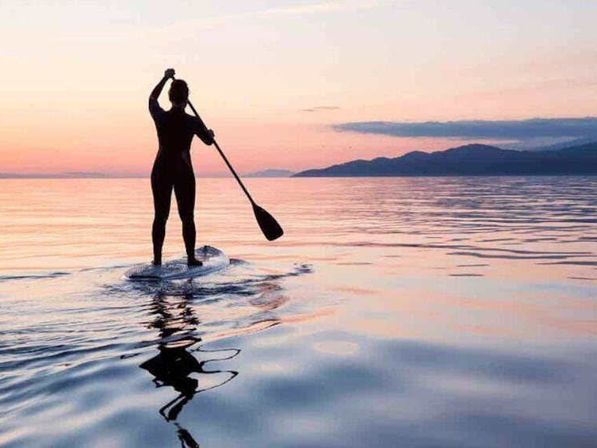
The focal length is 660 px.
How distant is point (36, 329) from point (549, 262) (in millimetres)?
8561

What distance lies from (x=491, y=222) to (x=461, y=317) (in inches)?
592

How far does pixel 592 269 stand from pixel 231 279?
227 inches

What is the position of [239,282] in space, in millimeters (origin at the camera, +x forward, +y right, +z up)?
(9200, -815, -815)

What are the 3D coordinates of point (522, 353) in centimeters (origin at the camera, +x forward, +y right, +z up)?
(546, 184, -106)

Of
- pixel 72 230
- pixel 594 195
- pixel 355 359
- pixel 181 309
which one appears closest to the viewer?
pixel 355 359

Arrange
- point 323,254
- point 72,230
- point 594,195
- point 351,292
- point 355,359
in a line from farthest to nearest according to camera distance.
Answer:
point 594,195 > point 72,230 > point 323,254 > point 351,292 > point 355,359

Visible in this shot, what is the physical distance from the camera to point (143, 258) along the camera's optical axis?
1314 centimetres

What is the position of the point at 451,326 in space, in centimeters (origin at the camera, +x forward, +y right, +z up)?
(654, 150, -101)

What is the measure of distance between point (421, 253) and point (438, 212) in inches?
572

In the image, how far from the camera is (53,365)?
4860 mm

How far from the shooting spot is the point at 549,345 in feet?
18.9

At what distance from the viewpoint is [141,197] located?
184 ft

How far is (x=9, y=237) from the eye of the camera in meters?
17.9

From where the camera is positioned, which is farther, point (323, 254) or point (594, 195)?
point (594, 195)

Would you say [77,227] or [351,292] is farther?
[77,227]

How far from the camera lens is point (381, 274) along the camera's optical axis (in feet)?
33.6

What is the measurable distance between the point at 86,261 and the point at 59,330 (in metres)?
6.74

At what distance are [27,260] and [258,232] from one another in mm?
7833

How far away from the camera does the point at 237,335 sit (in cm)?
601

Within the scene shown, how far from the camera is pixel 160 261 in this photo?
388 inches

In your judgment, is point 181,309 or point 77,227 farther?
point 77,227

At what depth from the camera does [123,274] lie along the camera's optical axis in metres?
9.66
